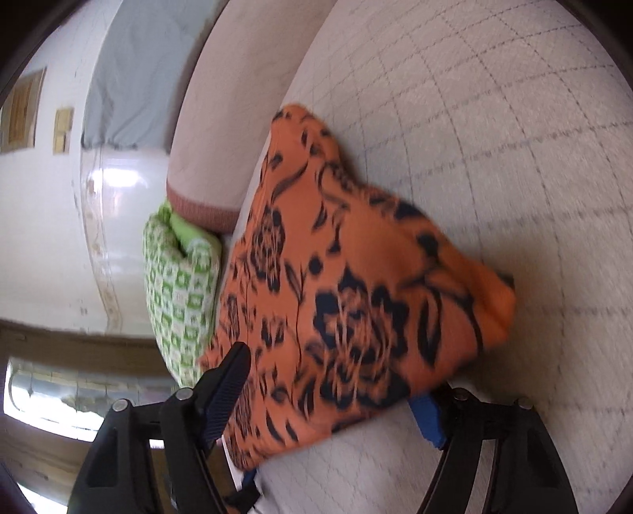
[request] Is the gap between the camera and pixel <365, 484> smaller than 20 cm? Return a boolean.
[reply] true
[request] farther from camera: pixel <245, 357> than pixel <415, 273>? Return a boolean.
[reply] true
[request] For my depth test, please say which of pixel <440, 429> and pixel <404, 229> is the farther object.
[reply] pixel <404, 229>
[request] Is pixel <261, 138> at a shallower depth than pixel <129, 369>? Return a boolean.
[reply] true
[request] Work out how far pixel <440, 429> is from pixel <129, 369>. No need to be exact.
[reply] approximately 138 cm
